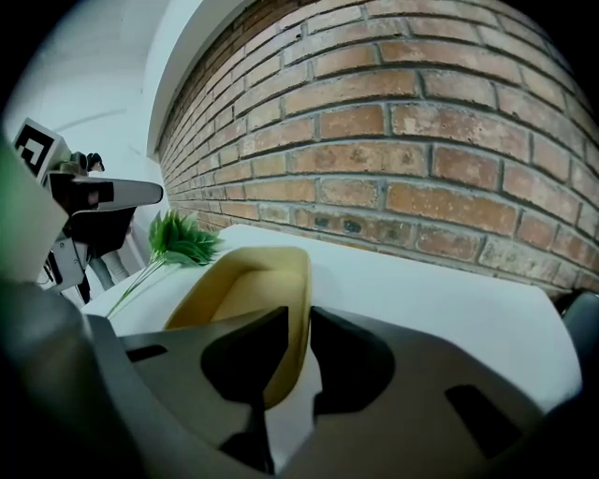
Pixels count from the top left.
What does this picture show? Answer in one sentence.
A gripper is over a white table with a yellowish tray and a green leafy sprig on it, beside a brick wall, with another robotic device at the left.
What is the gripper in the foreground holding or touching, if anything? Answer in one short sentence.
Its fingertips are at the near edge of the yellowish tray, but it isn't clear whether they are gripping it.
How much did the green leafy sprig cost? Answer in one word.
Unknown
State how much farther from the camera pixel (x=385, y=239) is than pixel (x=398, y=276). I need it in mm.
47
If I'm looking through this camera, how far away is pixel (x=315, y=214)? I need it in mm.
279
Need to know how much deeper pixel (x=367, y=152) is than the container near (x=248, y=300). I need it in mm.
27
